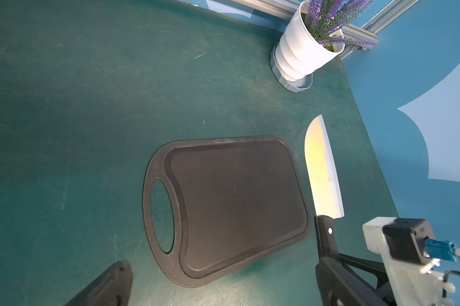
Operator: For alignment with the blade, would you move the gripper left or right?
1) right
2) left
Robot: 1) right
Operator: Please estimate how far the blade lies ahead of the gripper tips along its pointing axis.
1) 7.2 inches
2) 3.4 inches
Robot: 1) 7.2 inches
